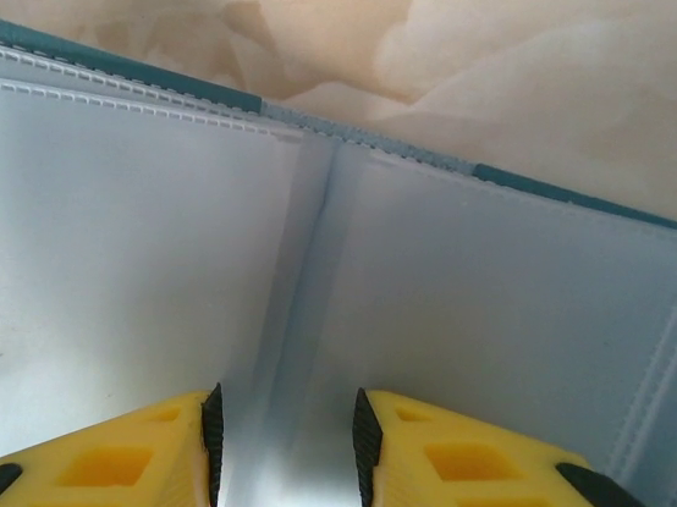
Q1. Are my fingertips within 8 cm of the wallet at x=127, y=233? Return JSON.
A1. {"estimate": true}

